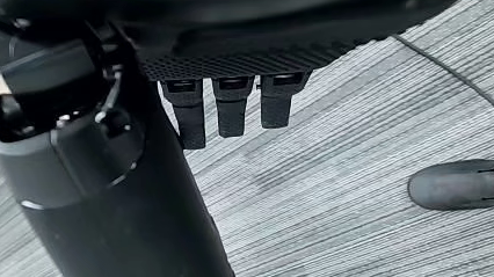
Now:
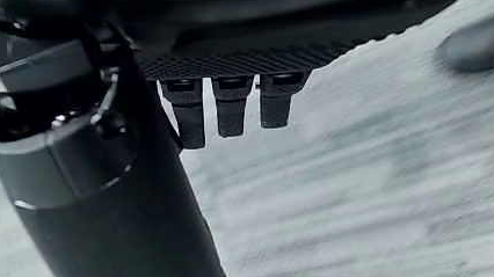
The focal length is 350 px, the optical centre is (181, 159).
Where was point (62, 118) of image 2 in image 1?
on the gripper
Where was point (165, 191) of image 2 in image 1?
on the gripper
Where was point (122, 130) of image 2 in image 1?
on the gripper
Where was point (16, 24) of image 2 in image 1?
on the gripper
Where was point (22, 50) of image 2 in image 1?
on the gripper
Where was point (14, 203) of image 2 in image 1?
on the gripper
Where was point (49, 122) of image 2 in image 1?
on the gripper
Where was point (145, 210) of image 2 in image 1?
on the gripper
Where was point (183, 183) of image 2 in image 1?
on the gripper
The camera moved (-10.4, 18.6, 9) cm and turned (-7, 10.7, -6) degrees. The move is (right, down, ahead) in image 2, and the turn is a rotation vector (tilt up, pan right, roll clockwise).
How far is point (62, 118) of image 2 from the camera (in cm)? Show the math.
Same point in image 1: it moves with the camera, so can't triangulate
Depth by eye ≈ 6.1 cm
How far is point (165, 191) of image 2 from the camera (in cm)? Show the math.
Same point in image 1: it moves with the camera, so can't triangulate
Depth by eye ≈ 6.7 cm
